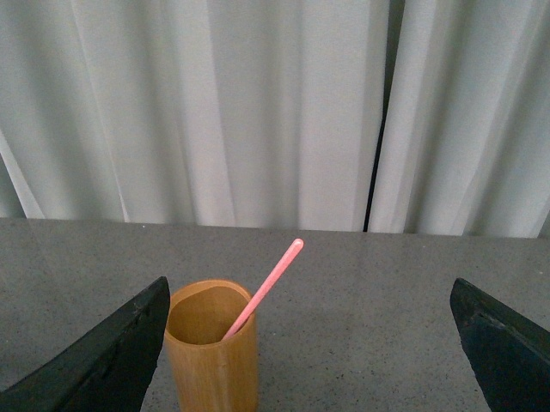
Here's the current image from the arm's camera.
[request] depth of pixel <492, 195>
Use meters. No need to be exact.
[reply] 0.63 m
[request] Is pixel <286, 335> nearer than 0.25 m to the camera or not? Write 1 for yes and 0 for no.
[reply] 0
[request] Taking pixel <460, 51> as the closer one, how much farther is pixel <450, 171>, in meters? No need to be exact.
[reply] 0.08 m
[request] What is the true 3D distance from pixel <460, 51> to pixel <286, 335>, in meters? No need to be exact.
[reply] 0.48 m
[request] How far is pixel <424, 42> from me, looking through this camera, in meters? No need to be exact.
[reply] 0.47 m
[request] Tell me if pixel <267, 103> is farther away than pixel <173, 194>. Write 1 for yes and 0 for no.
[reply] 0
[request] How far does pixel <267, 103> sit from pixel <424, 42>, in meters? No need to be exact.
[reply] 0.24 m
